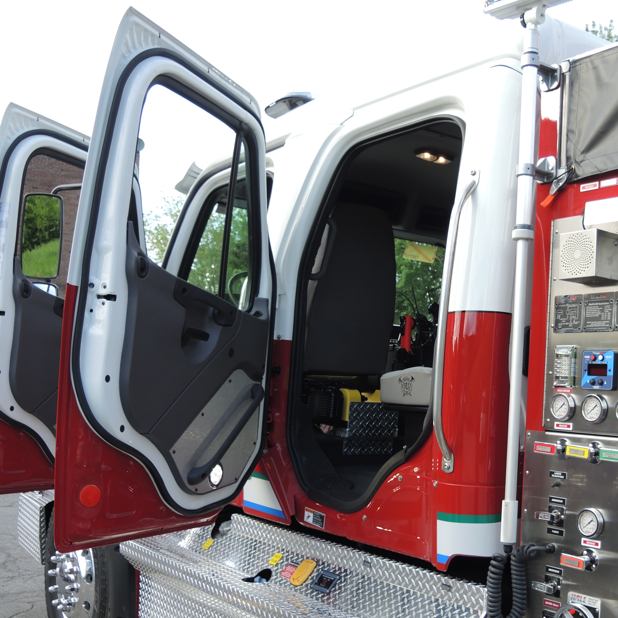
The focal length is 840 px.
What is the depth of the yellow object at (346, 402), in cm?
372.0
